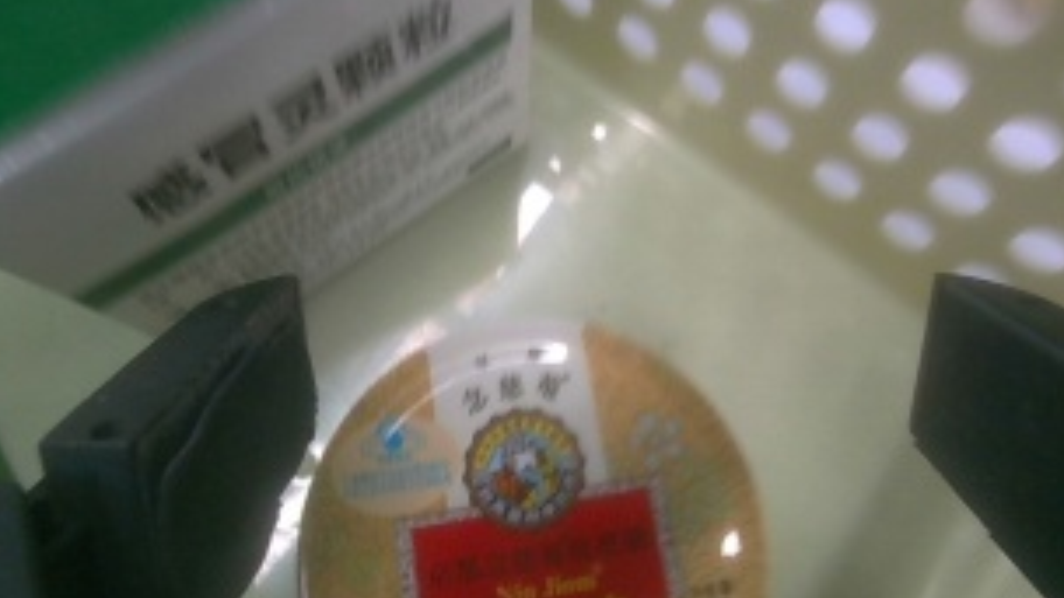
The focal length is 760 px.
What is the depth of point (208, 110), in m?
0.090
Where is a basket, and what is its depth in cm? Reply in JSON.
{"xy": [1023, 71], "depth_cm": 9.8}
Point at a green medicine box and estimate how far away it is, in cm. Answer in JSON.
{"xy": [201, 57], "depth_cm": 8.4}
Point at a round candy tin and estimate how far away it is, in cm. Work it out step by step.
Pixel: (533, 519)
Opposite edges: (305, 508), (753, 501)
Size in the image = sqrt((753 - 305)^2 + (508 - 501)^2) = 448 px
Physical size: about 6.8 cm
Depth = focal length * physical size / size in the image = 760 * 6.8 / 448 = 11.5 cm
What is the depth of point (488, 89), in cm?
12.9
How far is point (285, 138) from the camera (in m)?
0.103
